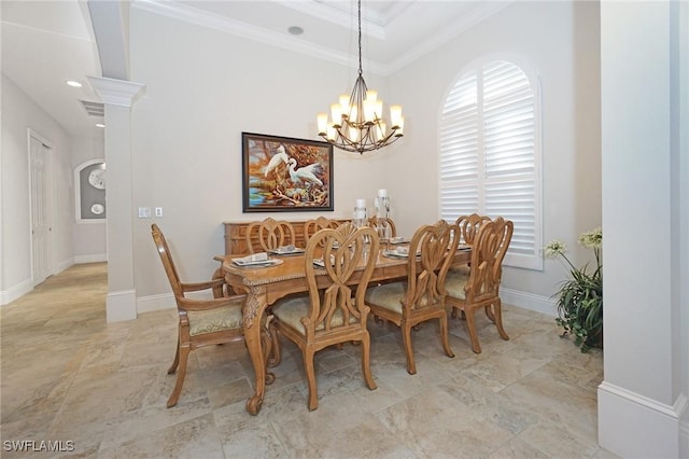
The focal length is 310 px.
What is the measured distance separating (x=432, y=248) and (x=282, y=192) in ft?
8.65

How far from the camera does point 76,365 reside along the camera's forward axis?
2.31 m

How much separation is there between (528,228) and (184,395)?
3463 millimetres

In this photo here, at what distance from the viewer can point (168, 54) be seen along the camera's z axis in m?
3.55

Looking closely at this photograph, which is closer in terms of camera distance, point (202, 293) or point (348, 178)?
point (202, 293)

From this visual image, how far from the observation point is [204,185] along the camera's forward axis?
3.77 meters

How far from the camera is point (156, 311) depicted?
3.50m

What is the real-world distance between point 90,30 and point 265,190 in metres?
2.35

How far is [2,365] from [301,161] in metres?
3.48

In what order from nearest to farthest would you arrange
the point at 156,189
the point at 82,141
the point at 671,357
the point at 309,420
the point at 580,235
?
the point at 671,357 → the point at 309,420 → the point at 580,235 → the point at 156,189 → the point at 82,141

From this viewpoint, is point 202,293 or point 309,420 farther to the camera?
point 202,293

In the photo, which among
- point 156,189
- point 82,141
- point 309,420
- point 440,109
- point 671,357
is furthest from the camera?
point 82,141

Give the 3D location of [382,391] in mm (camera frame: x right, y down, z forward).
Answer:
(236, 1002, 1916)

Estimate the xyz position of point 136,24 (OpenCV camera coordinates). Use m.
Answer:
(-2.27, -2.24, 3.38)

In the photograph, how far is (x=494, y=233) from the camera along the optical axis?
242 centimetres

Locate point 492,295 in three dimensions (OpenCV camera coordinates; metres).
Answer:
(1.24, 0.56, 2.61)

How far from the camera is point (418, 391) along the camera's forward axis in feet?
6.28

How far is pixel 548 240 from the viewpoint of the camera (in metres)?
3.20

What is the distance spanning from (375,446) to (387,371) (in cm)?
72

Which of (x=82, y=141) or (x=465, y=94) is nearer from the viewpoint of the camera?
(x=465, y=94)

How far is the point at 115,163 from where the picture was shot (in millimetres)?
3201

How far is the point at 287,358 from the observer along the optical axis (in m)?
2.38

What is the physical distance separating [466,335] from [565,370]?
0.76 meters
